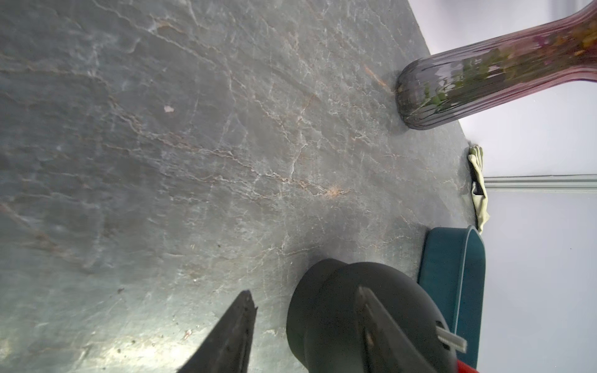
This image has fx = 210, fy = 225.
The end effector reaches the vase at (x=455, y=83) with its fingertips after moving 20.8 centimeters to the right, 7.4 centimeters up and 24.8 centimeters forward.
